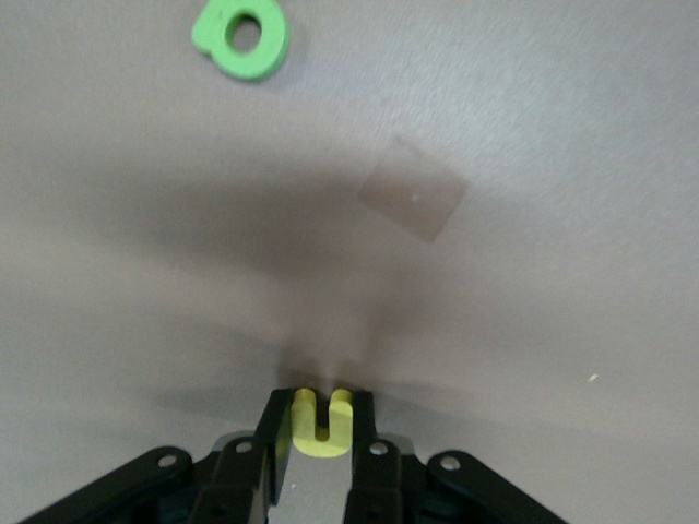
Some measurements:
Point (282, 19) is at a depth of 5 inches.
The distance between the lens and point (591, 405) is 6 inches.
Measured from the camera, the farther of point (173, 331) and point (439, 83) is point (173, 331).
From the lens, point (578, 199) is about 5 inches away.
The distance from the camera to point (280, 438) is 5 inches.
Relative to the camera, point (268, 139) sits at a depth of 5 inches.
